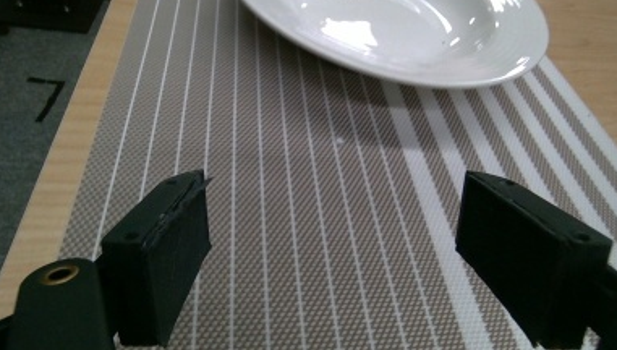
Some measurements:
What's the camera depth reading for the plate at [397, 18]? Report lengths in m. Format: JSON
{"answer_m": 0.261}
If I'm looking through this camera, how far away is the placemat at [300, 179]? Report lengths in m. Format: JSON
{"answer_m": 0.165}
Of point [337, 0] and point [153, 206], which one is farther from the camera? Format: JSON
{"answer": "point [337, 0]"}
